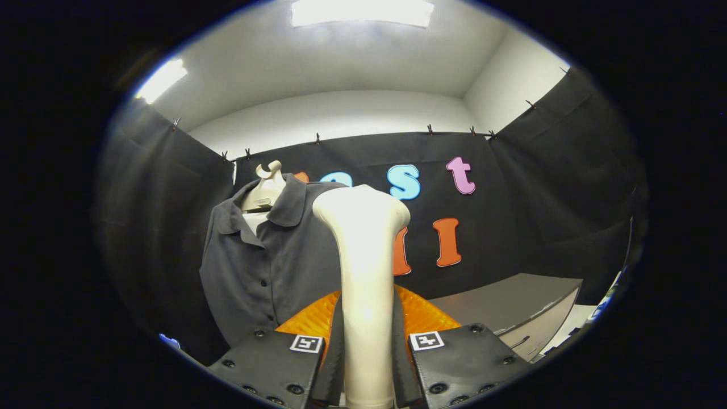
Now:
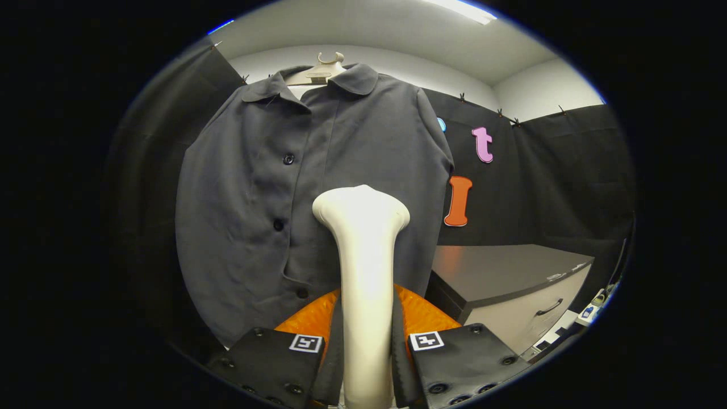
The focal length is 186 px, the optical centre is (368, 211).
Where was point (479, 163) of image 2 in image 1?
[461, 197]
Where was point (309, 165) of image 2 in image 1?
[275, 286]
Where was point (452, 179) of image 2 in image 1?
[435, 224]
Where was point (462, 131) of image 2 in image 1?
[437, 169]
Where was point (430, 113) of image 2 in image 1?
hidden
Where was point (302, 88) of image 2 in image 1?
[255, 219]
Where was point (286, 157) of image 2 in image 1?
[262, 282]
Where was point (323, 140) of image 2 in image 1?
[279, 270]
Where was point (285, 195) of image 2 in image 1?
[268, 304]
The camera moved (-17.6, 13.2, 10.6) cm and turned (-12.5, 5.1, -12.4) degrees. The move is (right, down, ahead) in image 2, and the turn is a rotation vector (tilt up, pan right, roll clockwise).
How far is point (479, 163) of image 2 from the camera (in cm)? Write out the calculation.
Same point in image 1: (461, 197)
Lens distortion: too large to triangulate
Estimated depth ≈ 101.0 cm
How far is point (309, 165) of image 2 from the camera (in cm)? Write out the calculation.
Same point in image 1: (275, 286)
Lens distortion: too large to triangulate
Estimated depth ≈ 23.6 cm
